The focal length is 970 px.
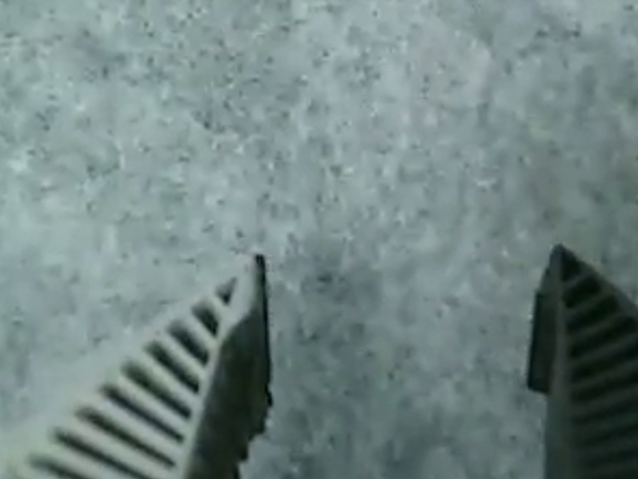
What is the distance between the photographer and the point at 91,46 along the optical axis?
149 millimetres

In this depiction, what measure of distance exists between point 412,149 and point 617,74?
3.7cm

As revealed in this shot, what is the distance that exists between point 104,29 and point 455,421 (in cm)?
8.1

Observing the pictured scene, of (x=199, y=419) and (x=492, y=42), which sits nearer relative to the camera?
(x=199, y=419)

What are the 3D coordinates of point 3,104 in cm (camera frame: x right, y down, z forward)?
(-4.7, -2.0, 14.8)

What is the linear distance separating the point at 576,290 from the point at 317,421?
0.047 m

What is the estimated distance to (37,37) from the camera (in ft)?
0.488

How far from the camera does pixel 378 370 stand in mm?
150

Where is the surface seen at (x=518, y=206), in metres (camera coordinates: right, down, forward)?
(0.032, -0.005, 0.155)

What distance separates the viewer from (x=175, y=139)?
15.0cm

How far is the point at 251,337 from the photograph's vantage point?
0.122m

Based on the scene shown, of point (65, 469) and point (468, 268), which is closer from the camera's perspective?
point (65, 469)

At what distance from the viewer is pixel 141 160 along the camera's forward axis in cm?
15.0

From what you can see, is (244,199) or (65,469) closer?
(65,469)

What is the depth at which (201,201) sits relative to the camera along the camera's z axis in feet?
0.493

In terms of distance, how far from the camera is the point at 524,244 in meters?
0.155

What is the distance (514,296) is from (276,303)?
3.8 cm

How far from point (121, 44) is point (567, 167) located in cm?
7.3

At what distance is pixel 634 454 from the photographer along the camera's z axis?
9.8 centimetres

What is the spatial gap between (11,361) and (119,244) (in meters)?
0.023

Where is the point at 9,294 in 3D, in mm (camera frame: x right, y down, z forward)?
(-46, 8, 147)
